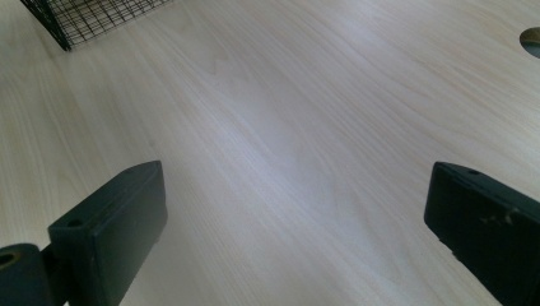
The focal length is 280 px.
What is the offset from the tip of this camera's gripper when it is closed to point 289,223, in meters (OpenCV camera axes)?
(0.006, 0.046, 0.092)

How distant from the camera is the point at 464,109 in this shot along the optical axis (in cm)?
24.1

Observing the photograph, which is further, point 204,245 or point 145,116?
point 145,116

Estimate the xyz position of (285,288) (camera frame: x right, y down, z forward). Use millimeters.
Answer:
(11, 91, 184)

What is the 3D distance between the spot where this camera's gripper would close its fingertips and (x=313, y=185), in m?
0.110

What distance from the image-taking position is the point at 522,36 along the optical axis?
0.278 metres

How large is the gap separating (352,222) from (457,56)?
0.203m

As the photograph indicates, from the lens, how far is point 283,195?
0.215 m

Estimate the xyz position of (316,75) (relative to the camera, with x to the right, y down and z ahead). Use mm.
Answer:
(46, -75, 271)

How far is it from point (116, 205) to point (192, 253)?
147 mm

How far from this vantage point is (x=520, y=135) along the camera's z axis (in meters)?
0.225

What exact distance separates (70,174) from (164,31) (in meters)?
0.186

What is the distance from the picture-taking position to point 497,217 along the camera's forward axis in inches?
2.58

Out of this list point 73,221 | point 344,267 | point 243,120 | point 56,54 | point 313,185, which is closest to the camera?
point 73,221

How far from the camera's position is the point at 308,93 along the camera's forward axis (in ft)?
0.857

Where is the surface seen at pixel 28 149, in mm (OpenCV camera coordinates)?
(-223, -3, 254)

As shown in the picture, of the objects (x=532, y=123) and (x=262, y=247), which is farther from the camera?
(x=532, y=123)

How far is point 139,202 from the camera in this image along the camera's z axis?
7.5 centimetres

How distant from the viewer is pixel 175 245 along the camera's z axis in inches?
7.98

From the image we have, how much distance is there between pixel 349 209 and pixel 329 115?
87mm

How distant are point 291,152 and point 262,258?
0.087m

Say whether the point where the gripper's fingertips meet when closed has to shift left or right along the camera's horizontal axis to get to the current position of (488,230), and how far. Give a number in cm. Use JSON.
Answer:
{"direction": "right", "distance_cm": 4.5}

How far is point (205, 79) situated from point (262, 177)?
0.124 metres

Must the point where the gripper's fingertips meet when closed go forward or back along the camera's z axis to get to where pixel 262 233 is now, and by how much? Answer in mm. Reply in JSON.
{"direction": "forward", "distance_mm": 90}

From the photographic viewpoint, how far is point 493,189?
0.070 metres

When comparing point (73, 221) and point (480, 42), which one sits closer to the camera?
point (73, 221)

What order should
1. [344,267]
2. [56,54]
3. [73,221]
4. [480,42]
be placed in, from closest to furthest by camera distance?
[73,221], [344,267], [480,42], [56,54]
